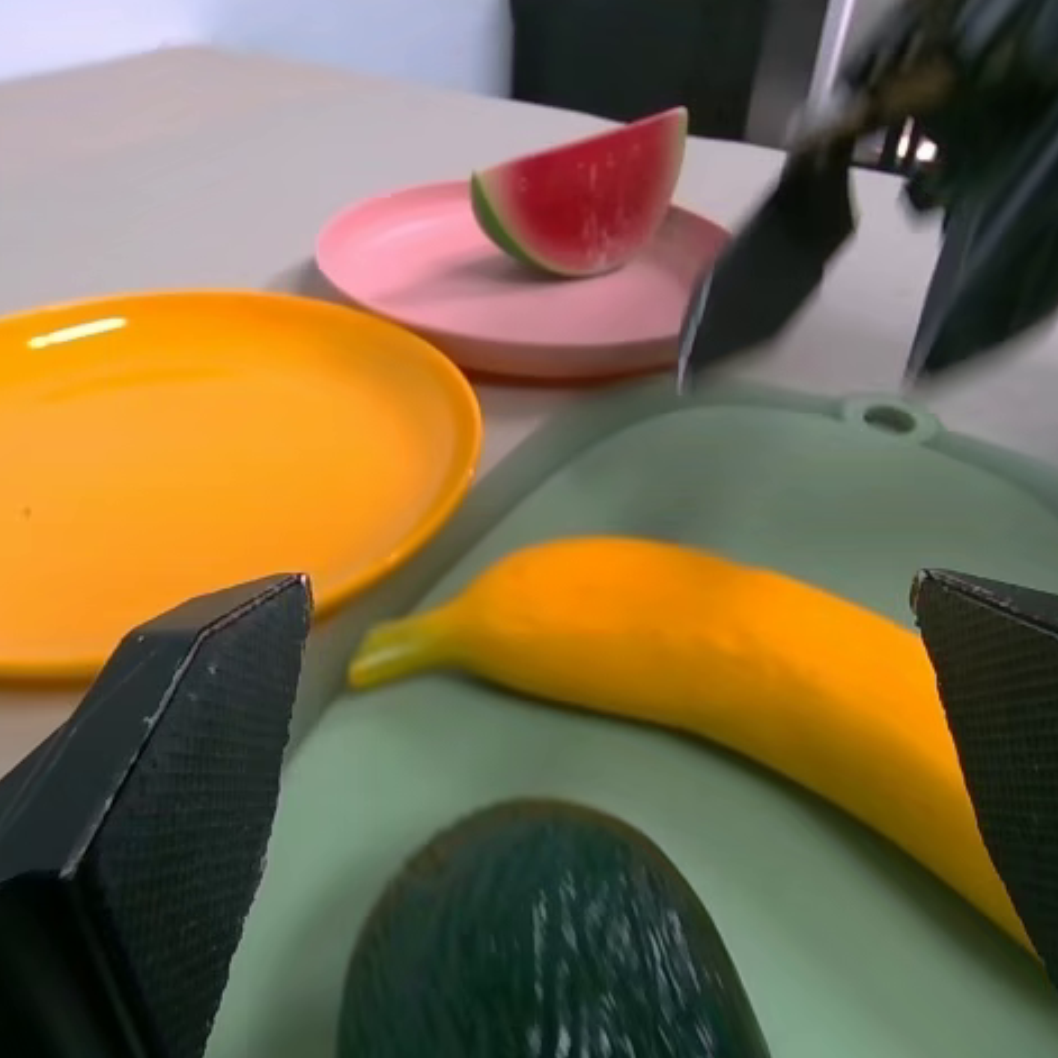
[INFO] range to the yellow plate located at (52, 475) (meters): 0.260
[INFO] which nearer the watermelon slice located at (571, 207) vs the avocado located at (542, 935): avocado
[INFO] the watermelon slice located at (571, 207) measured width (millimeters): 57
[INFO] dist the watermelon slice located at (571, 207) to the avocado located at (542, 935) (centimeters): 31.5
